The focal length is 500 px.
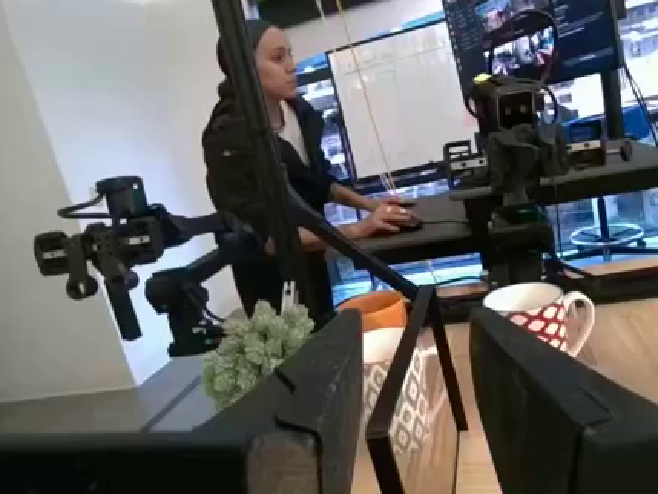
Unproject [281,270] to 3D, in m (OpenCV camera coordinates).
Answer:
(-0.076, 0.039, 0.833)

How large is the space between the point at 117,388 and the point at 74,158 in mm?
1307

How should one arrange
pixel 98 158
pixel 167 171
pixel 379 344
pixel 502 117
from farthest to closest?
pixel 167 171 > pixel 98 158 > pixel 502 117 > pixel 379 344

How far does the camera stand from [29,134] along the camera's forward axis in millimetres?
2534

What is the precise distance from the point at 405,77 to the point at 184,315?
2.71 m

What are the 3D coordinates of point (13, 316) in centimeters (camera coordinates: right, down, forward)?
(-175.3, 38.9, 292.9)

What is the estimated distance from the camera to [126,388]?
3.01 metres

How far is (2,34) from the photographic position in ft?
7.92

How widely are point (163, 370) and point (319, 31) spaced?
2440 millimetres

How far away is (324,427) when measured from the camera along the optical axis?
0.06 meters

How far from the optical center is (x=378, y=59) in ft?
10.67

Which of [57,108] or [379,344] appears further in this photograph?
[57,108]

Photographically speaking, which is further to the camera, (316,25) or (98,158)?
(316,25)

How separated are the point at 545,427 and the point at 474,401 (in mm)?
511

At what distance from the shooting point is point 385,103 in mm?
3306

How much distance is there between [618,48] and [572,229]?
2671mm

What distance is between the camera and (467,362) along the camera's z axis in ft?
2.06

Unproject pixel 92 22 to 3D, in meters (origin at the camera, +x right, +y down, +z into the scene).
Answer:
(-1.243, -1.191, 2.731)

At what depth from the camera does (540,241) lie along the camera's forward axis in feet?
2.29

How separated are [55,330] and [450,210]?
2.50 m

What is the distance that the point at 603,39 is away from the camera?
0.93 m

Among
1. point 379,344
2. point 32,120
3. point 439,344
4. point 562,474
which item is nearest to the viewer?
point 562,474

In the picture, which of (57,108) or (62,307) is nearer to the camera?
(57,108)
